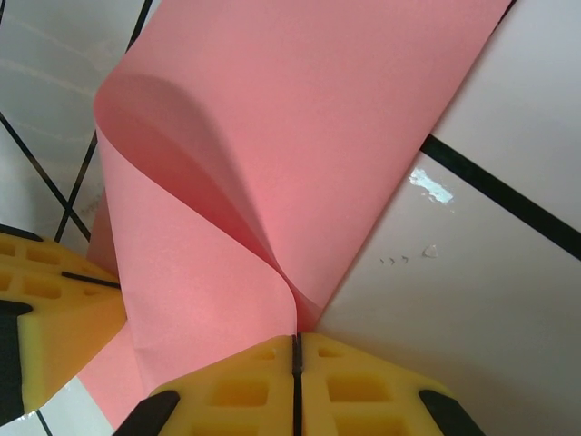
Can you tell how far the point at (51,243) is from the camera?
About 5.2 in
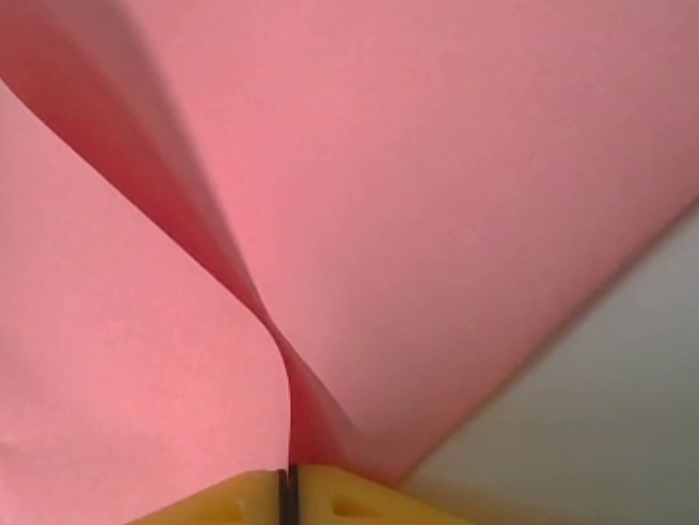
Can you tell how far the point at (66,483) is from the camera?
About 4.5 in
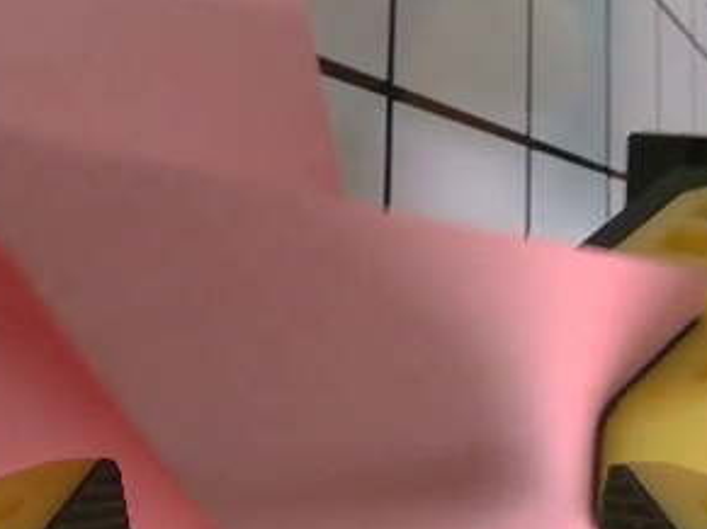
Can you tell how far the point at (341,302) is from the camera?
About 3.7 in
